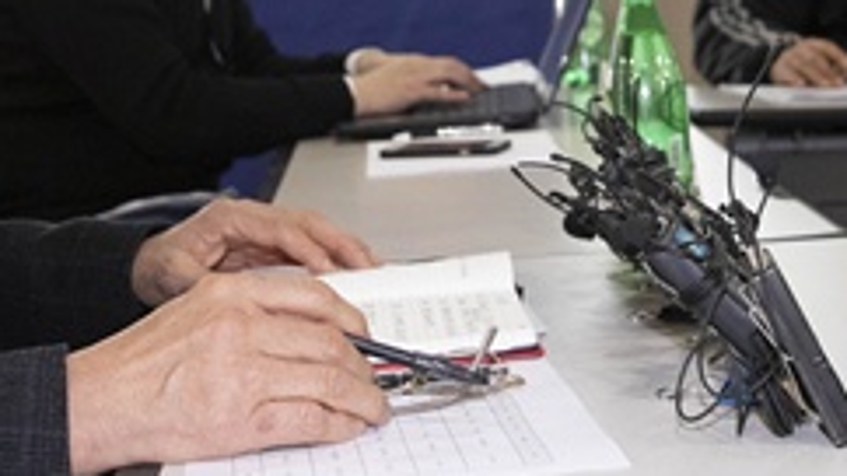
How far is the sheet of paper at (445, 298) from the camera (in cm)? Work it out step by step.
Opposite edges: (321, 280), (512, 258)
Actual span ≈ 15.8 cm
Span in the image = √((512 − 321)² + (280 − 258)²) = 192 px
Focal length ≈ 2110 px
Depth = focal length × actual span / span in the image = 2110 × 15.8 / 192 = 173.6 cm
